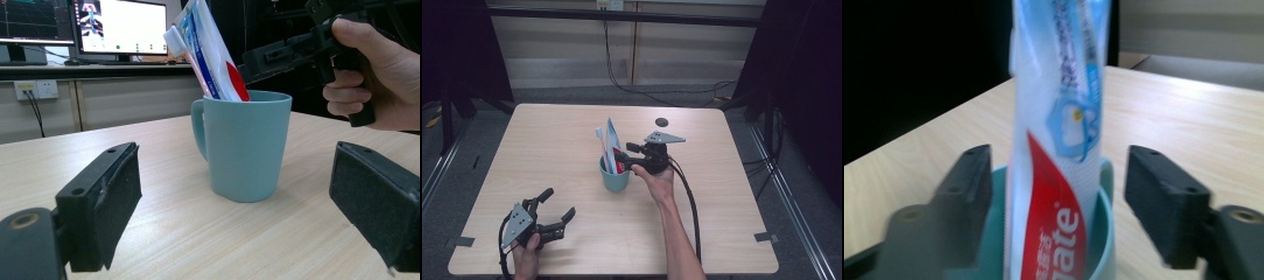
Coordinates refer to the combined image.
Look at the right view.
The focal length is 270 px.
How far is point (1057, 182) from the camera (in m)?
0.09
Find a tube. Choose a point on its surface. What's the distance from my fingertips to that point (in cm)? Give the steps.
Where the fingertips would meet: at (1057, 168), depth ≈ 11.2 cm
Tube: at (1056, 154), depth ≈ 8.9 cm
Forward = object depth - fingertip depth = 8.9 - 11.2 = -2.3 cm
Right of the fingertips ≈ -0.2 cm
Down from the fingertips ≈ -0.7 cm
Distance = √(forward² + right² + down²) = √((-2.3)² + (-0.2)² + (-0.7)²) = 2.4 cm
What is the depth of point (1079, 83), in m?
0.09
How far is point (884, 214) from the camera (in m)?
0.30
